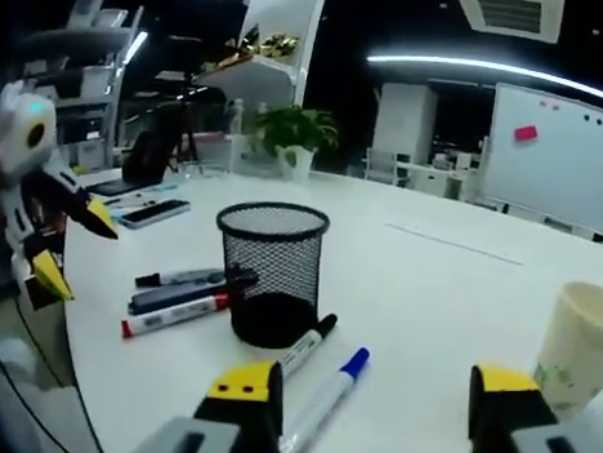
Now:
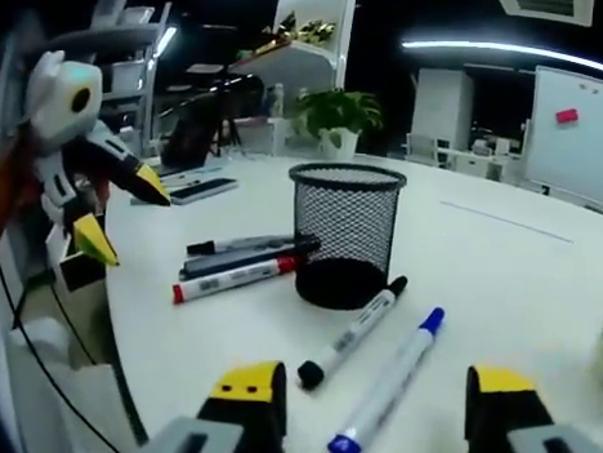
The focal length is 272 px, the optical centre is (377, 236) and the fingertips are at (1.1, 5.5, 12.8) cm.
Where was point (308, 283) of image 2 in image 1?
[242, 320]
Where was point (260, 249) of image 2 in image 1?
[201, 284]
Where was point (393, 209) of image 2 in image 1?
[317, 252]
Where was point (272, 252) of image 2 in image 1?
[211, 287]
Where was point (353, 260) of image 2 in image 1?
[287, 295]
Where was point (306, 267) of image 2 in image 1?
[241, 303]
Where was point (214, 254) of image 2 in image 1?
[160, 287]
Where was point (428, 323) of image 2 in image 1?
[350, 365]
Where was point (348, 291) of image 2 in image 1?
[280, 328]
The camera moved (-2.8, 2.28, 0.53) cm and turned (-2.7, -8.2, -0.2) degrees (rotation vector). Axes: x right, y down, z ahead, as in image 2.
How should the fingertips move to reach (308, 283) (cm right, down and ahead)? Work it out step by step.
Match in image 1: (242, 320)
Lens distortion: too large to triangulate
Depth ≈ 19.6 cm
Right of the camera ≈ -5.2 cm
Down from the camera ≈ 3.5 cm
Offset = (right, down, depth) - fingertips = (-5.2, 3.5, 19.6) - (1.1, 5.5, 12.8) = (-6.3, -2.0, 6.8) cm
Is that point where the fingertips would close? no
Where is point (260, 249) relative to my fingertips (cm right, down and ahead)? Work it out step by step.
Match in image 1: (201, 284)
Lens distortion: too large to triangulate
Depth ≈ 24.9 cm
Right of the camera ≈ -11.5 cm
Down from the camera ≈ 1.3 cm
Offset = (right, down, depth) - fingertips = (-11.5, 1.3, 24.9) - (1.1, 5.5, 12.8) = (-12.6, -4.2, 12.1) cm
Is that point where the fingertips would close? no
